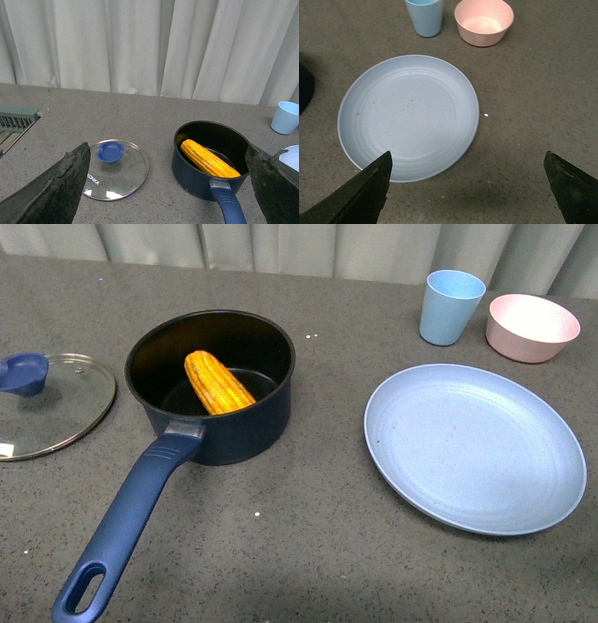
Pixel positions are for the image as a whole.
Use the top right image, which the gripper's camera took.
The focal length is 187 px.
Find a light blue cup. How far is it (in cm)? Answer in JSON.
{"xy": [424, 15], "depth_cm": 35.2}
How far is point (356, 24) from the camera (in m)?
0.433
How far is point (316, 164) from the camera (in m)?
0.288
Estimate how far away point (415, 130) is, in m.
0.303
